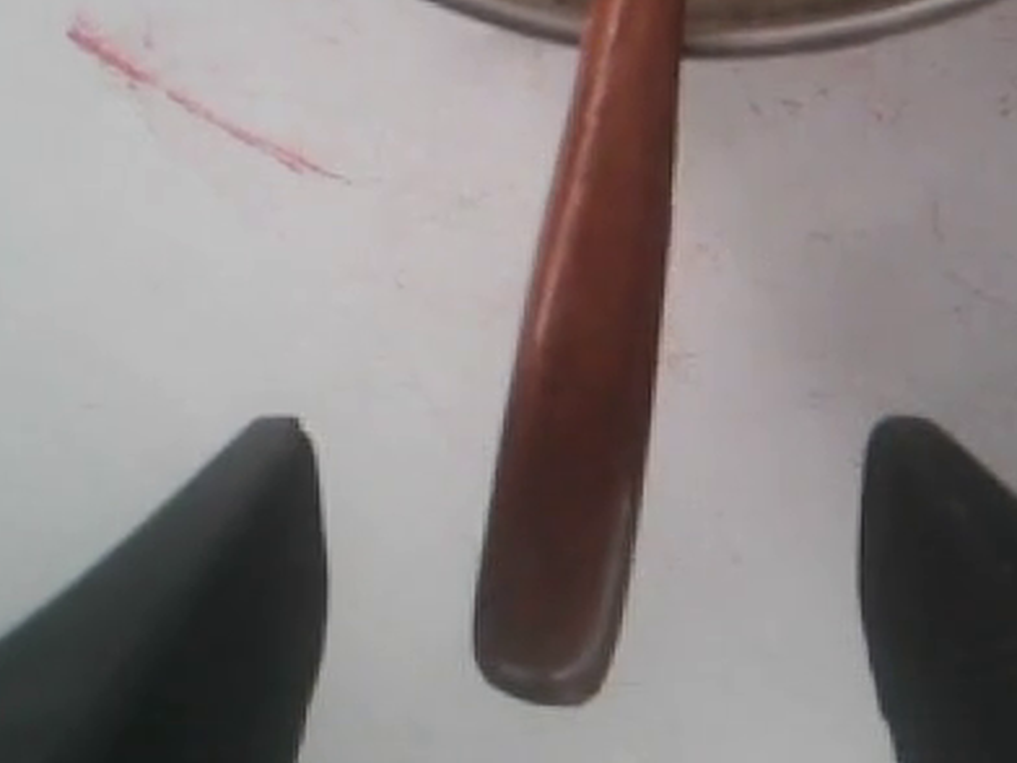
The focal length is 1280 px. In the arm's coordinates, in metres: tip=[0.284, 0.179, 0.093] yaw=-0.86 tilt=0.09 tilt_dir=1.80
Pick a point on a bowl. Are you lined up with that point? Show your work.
Bowl: at (789, 3)
Where the gripper would land: (599, 538)
Offset right in the image ≈ 0.017 m
Offset up in the image ≈ 0.051 m
Image right, in the arm's axes = (cos(yaw), sin(yaw)) = (cos(-0.86), sin(-0.86)) = (0.652, -0.758)
Image up, in the arm's axes = (-sin(yaw), cos(yaw)) = (0.758, 0.652)
Move = offset right × image right + offset up × image up = 0.017 × (0.652, -0.758) + 0.051 × (0.758, 0.652) = (0.050, 0.020) m
New position = tip + move = (0.284, 0.179) + (0.050, 0.020) = (0.334, 0.199) m
Distance to move = √(0.050² + 0.020²) = 0.054 m
Lined up (within 0.02 m)? 0.054 ≥ 0.02, so no
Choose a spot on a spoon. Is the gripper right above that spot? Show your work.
Spoon: at (587, 315)
Where the gripper would land: (599, 538)
Offset right in the image ≈ -0.001 m
Offset up in the image ≈ 0.023 m
Image right, in the arm's axes = (cos(yaw), sin(yaw)) = (cos(-0.86), sin(-0.86)) = (0.652, -0.758)
Image up, in the arm's axes = (-sin(yaw), cos(yaw)) = (0.758, 0.652)
Move = offset right × image right + offset up × image up = -0.001 × (0.652, -0.758) + 0.023 × (0.758, 0.652) = (0.017, 0.016) m
New position = tip + move = (0.284, 0.179) + (0.017, 0.016) = (0.301, 0.195) m
Distance to move = √(0.017² + 0.016²) = 0.023 m
Lined up (within 0.02 m)? 0.023 ≥ 0.02, so no
